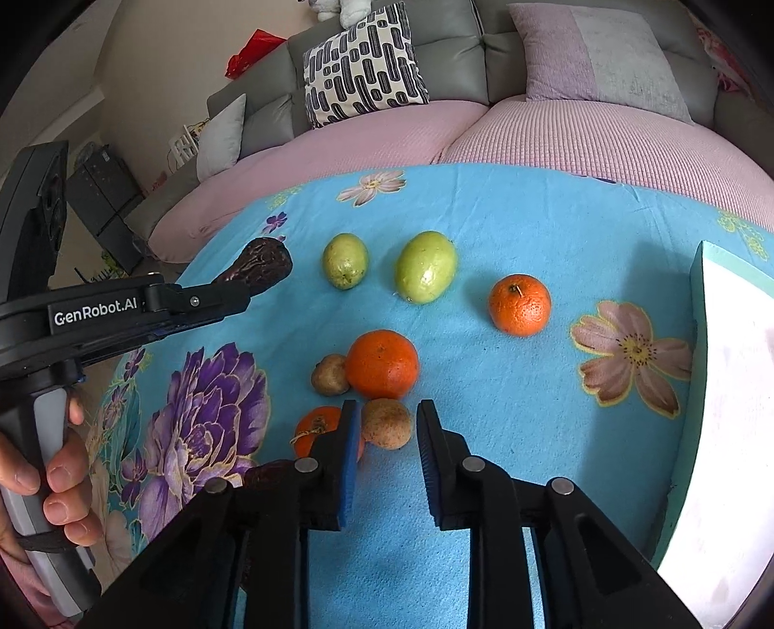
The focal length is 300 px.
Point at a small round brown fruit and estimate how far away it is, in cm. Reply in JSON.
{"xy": [385, 426], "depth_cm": 13.0}
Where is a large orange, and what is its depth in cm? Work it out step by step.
Pixel: (382, 361)
Endpoints: (345, 364), (419, 364)
Size in pixels = 419 − 345 = 74 px
Actual size ≈ 3.8 cm
Distance from the camera = focal length × actual size ÷ size in pixels = 300 × 3.8 ÷ 74 = 15.4 cm
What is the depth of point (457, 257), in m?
0.187
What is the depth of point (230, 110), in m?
0.952
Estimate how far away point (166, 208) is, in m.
1.187
